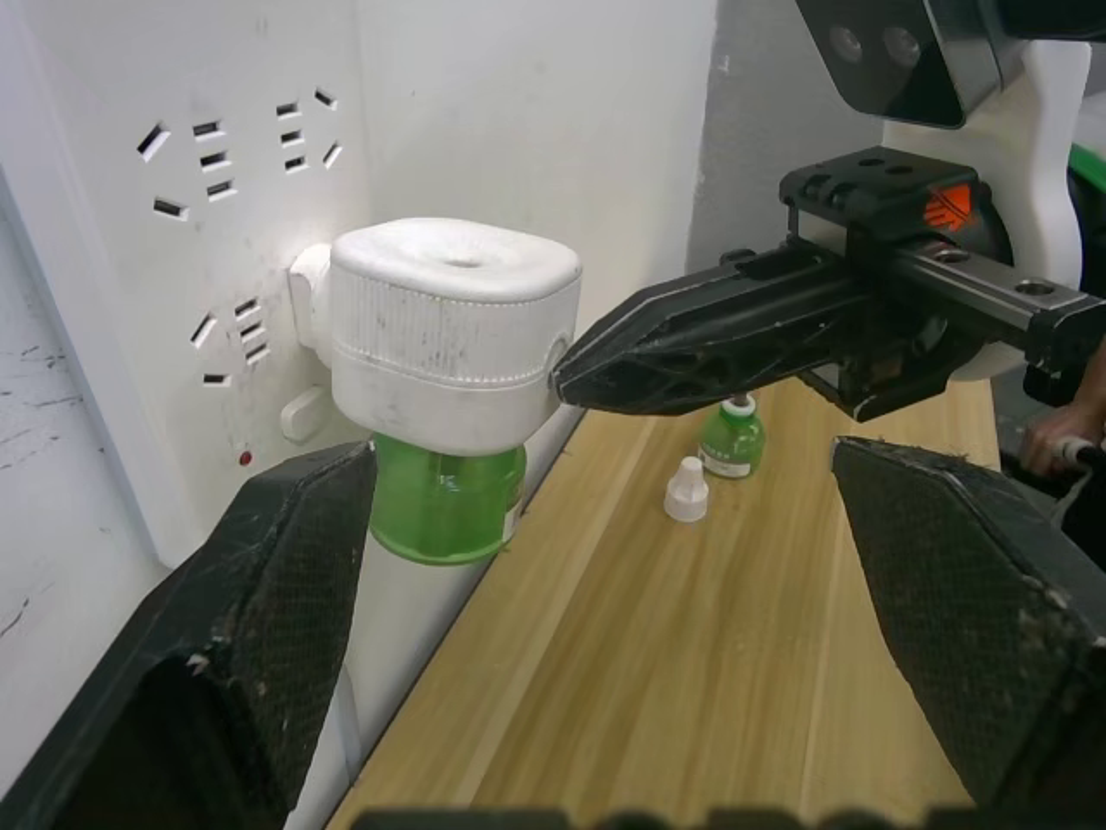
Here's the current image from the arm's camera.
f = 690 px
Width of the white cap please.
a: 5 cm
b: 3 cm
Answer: b
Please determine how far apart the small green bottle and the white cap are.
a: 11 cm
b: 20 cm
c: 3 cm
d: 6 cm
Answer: d
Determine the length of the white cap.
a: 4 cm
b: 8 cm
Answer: a
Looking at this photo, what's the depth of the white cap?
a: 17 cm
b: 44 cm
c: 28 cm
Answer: b
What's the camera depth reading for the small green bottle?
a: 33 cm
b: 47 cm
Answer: b
